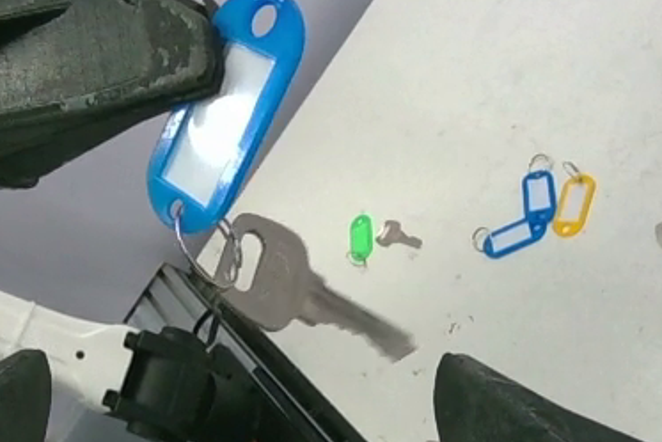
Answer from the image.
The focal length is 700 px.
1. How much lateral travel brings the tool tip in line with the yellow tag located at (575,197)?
Right 22.9 cm
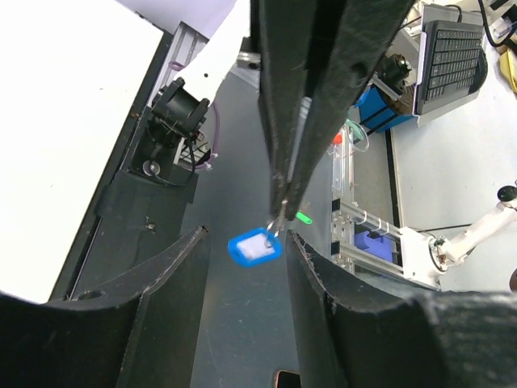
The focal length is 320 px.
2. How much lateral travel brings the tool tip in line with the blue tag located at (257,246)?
Right 0.5 cm
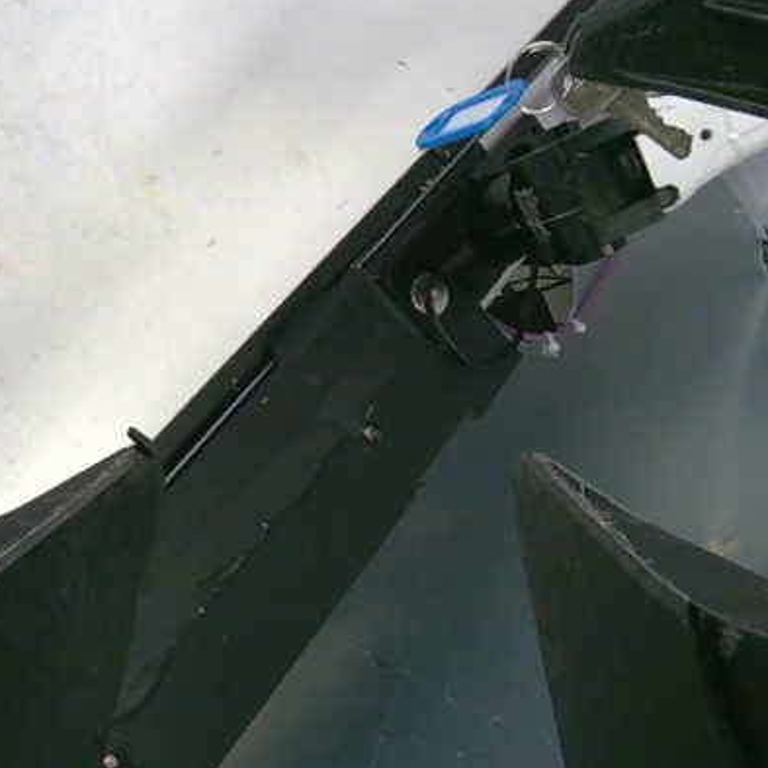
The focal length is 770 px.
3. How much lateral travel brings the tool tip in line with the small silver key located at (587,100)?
Right 7.0 cm
